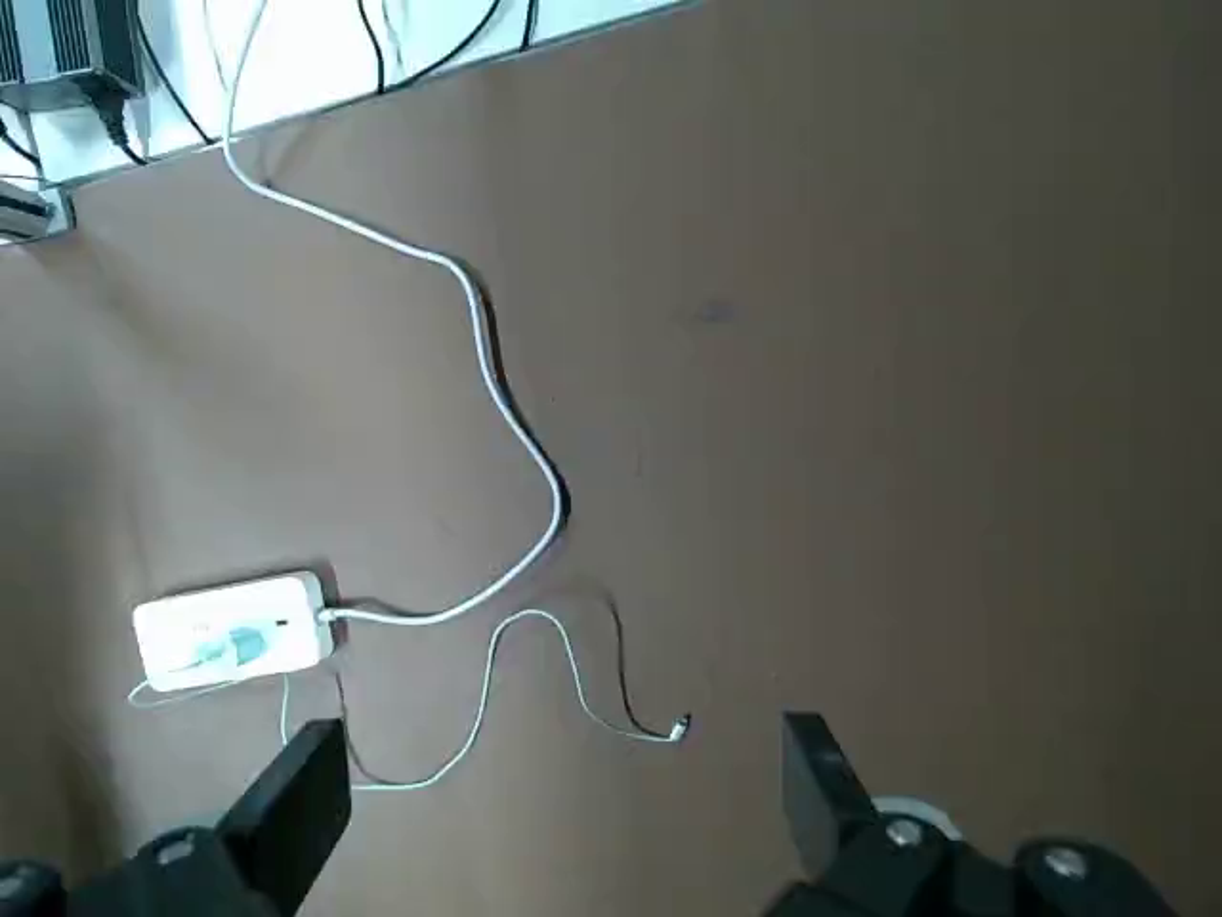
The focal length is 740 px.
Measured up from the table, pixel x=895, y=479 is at zero centimetres.
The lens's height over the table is sixty-six centimetres.
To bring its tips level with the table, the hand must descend fifty-one centimetres.
